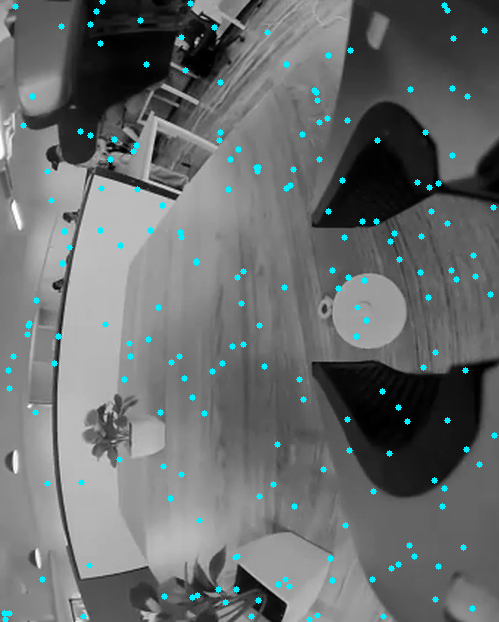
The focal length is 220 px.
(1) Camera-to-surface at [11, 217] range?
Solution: 122.7 inches.
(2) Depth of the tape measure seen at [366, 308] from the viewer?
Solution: 5.8 inches.
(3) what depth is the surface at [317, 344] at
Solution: 7.3 inches.
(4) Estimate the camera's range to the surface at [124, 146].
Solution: 67.7 inches.
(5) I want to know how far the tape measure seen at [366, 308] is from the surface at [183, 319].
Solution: 11.6 inches.
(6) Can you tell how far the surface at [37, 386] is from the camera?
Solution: 139.6 inches.
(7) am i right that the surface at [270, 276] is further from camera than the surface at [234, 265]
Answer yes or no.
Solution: No.
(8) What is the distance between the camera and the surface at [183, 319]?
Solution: 14.6 inches.
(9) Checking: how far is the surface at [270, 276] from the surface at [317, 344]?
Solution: 3.5 inches.
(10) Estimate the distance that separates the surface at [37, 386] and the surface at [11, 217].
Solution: 163.2 inches.
